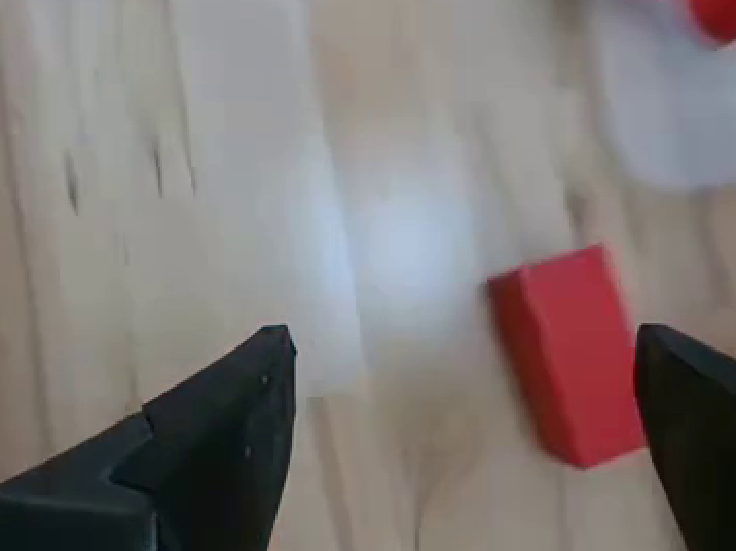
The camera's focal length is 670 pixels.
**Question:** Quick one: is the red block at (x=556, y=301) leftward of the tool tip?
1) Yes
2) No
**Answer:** 2

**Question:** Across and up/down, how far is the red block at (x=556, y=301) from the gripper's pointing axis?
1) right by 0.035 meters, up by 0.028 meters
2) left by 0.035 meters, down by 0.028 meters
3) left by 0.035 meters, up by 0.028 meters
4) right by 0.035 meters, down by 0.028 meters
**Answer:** 4

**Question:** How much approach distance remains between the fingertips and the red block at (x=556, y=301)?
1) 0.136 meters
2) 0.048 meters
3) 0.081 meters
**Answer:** 3

